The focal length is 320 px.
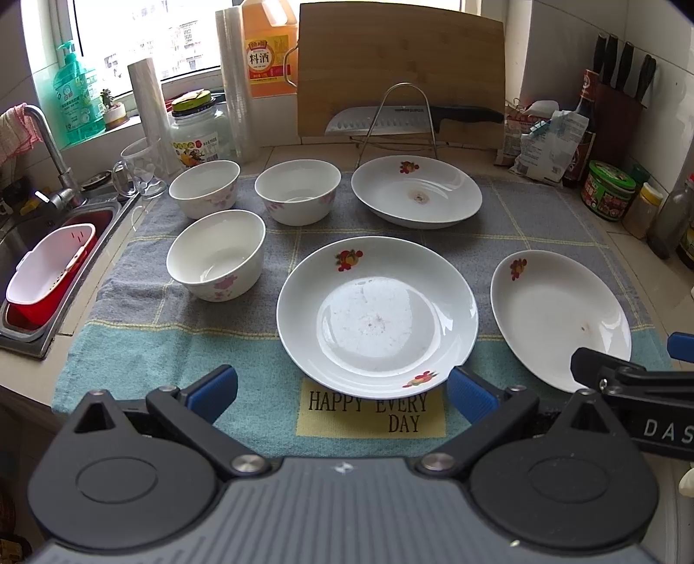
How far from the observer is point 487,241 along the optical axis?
0.38m

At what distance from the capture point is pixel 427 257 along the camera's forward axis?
0.32 m

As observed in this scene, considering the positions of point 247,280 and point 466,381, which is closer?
point 466,381

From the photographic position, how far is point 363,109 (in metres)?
0.45

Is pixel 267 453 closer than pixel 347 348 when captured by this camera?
Yes

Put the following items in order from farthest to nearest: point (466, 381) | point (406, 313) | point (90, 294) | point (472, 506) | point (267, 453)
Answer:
point (90, 294) > point (406, 313) > point (267, 453) > point (466, 381) > point (472, 506)

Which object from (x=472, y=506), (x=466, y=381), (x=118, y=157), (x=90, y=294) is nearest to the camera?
(x=472, y=506)

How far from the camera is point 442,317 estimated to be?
293 mm

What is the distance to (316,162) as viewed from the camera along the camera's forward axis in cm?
41.1

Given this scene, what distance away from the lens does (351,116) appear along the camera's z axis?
1.487ft

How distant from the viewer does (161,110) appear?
44.9cm

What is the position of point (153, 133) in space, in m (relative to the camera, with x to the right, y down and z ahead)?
(-0.342, -0.283, 0.458)

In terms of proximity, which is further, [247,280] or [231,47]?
[231,47]

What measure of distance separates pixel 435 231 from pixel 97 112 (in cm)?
79.0

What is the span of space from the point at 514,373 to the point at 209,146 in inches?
21.48

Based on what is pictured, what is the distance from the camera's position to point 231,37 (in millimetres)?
369

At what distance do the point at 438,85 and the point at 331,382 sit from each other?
474 millimetres

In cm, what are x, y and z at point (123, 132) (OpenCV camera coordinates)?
(-47.9, -34.3, 51.8)

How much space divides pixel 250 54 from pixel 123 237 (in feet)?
1.25

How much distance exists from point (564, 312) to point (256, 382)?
32.6cm

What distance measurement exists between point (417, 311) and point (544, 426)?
22.8cm

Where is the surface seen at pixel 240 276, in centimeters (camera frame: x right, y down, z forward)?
(-9.5, -1.3, 28.8)

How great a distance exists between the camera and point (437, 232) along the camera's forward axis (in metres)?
0.39
